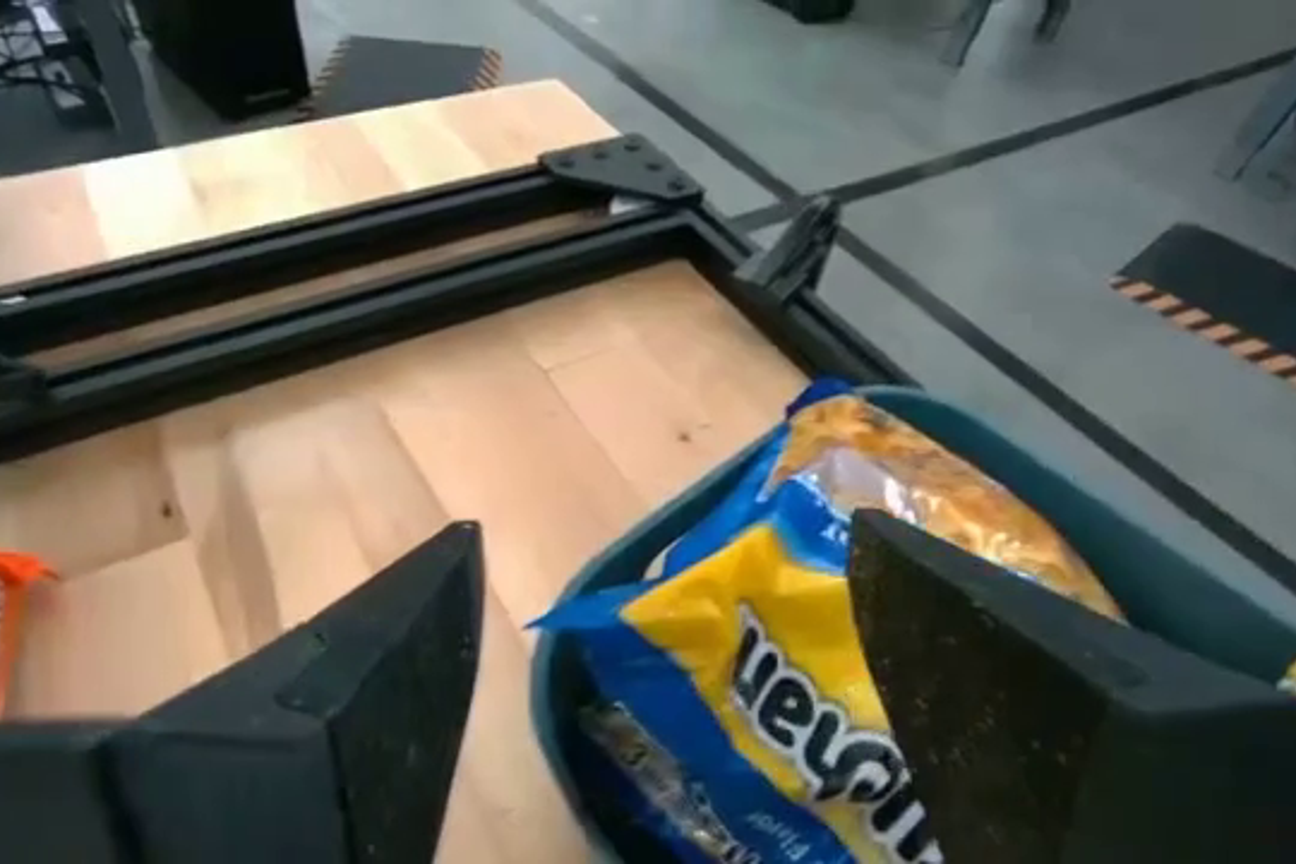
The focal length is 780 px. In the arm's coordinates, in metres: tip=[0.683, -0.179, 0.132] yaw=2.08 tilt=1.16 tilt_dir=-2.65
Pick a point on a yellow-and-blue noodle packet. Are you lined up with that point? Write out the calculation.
Yellow-and-blue noodle packet: at (778, 685)
Where the gripper would land if lowered vertically: (621, 739)
Gap right in the picture ≈ 0.026 m
Gap up in the picture ≈ 0.001 m
Picture right, in the arm's axes = (cos(yaw), sin(yaw)) = (cos(2.08), sin(2.08)) = (-0.487, 0.873)
Picture up, in the arm's axes = (-sin(yaw), cos(yaw)) = (-0.873, -0.487)
Move = gap right × picture right + gap up × picture up = 0.026 × (-0.487, 0.873) + 0.001 × (-0.873, -0.487) = (-0.014, 0.022) m
Goal = tip + move = (0.683, -0.179) + (-0.014, 0.022) = (0.669, -0.157) m
Length of the move = √((-0.014)² + 0.022²) = 0.026 m
Lined up (within 0.02 m)? 0.026 ≥ 0.02, so no
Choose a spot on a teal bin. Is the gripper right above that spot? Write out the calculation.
Teal bin: at (646, 558)
Where the gripper would land if lowered vertically: (621, 739)
Gap right in the picture ≈ 0.007 m
Gap up in the picture ≈ 0.041 m
Picture right, in the arm's axes = (cos(yaw), sin(yaw)) = (cos(2.08), sin(2.08)) = (-0.487, 0.873)
Picture up, in the arm's axes = (-sin(yaw), cos(yaw)) = (-0.873, -0.487)
Move = gap right × picture right + gap up × picture up = 0.007 × (-0.487, 0.873) + 0.041 × (-0.873, -0.487) = (-0.039, -0.014) m
Goal = tip + move = (0.683, -0.179) + (-0.039, -0.014) = (0.644, -0.193) m
Length of the move = √((-0.039)² + (-0.014)²) = 0.041 m
Lined up (within 0.02 m)? 0.041 ≥ 0.02, so no
